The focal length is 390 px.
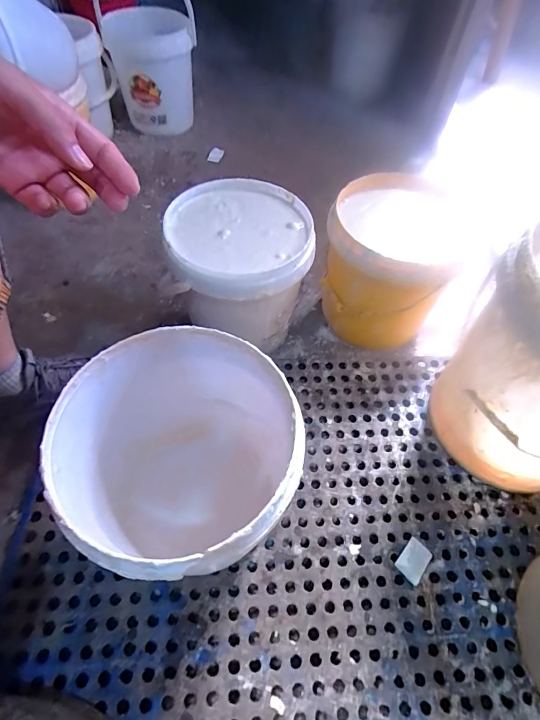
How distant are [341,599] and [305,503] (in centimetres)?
13.6

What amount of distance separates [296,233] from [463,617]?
63.2 centimetres

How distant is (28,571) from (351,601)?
0.445 metres

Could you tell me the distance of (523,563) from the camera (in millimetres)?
575

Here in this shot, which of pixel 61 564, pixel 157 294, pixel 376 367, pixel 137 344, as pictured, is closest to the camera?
pixel 137 344

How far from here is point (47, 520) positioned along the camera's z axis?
58.1 centimetres

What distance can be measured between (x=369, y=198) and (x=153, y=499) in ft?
2.219

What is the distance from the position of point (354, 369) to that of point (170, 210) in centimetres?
43.7

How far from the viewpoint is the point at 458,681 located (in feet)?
1.625

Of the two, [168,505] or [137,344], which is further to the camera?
[168,505]

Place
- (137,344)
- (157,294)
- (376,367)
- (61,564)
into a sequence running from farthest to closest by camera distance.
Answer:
1. (157,294)
2. (376,367)
3. (61,564)
4. (137,344)

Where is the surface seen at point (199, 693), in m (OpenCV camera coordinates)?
(-0.086, 0.409, 0.479)

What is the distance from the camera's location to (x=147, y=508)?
0.584 metres

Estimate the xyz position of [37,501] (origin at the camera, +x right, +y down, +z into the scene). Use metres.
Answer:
(-0.350, 0.213, 0.596)

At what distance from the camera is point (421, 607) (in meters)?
0.542

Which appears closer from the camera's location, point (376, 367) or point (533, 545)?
point (533, 545)

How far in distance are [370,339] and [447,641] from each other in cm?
50.5

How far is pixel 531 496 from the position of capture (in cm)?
62.6

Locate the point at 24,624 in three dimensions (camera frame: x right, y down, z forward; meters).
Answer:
(-0.320, 0.345, 0.515)

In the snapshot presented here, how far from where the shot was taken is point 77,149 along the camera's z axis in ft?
0.874

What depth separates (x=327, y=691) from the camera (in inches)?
19.20

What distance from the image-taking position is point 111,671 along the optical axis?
1.598ft

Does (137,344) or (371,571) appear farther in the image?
(371,571)
